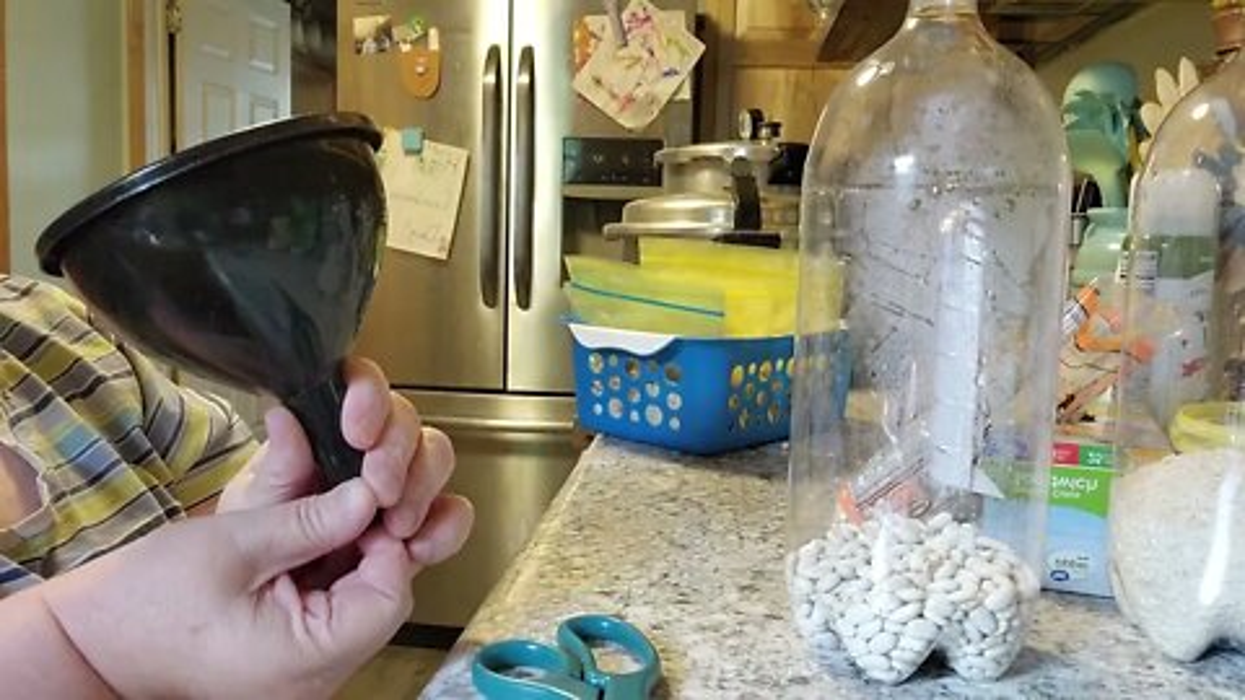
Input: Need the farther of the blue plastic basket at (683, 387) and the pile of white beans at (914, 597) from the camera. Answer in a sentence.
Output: Of the blue plastic basket at (683, 387) and the pile of white beans at (914, 597), the one farther from the camera is the blue plastic basket.
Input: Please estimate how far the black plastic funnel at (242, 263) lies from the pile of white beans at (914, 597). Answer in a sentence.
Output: In the real scene, the black plastic funnel at (242, 263) and the pile of white beans at (914, 597) are separated by 33.9 cm, point to point.
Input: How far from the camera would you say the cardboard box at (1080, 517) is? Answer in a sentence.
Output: The distance between the lens and the cardboard box at (1080, 517) is 93.3 cm.
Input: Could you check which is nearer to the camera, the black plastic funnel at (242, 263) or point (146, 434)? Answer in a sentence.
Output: Between point (146, 434) and the black plastic funnel at (242, 263), the nearer to the camera turns out to be the black plastic funnel at (242, 263).
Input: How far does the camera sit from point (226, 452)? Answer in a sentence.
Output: The distance between the lens and point (226, 452) is 114.5 cm.
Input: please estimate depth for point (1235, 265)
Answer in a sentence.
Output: Point (1235, 265) sits 95.4 cm from the camera.
